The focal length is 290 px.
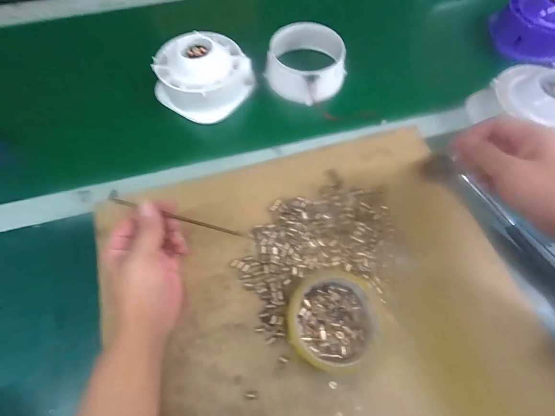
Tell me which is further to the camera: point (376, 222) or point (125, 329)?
point (376, 222)

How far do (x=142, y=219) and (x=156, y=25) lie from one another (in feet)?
1.708

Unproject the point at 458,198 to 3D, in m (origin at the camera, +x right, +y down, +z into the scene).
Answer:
(0.231, -0.012, 0.369)

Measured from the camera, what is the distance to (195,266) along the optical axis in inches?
13.19

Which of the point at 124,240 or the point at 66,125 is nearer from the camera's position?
the point at 124,240

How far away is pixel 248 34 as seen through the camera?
625 mm

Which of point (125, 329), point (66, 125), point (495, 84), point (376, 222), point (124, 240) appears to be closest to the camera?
point (125, 329)

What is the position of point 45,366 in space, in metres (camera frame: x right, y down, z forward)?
(-0.239, 0.163, 0.297)

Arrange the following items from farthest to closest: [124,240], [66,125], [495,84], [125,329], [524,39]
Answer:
[66,125] → [524,39] → [495,84] → [124,240] → [125,329]

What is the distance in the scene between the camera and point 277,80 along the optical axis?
453 millimetres

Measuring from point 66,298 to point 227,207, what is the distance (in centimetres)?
21.2

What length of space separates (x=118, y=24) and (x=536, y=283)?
0.813 metres

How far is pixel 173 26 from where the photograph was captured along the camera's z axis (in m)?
0.606

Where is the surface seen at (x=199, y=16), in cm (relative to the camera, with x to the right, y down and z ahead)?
(-16.1, -39.5, 59.5)

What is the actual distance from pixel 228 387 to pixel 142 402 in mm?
79

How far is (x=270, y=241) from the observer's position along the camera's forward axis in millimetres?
345

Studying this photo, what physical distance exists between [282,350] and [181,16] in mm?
649

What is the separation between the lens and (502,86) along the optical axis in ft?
1.341

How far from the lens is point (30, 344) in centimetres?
30.2

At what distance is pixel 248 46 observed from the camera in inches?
25.16

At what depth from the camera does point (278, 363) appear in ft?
0.968

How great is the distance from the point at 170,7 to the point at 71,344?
0.612 m

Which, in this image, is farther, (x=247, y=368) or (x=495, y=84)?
(x=495, y=84)
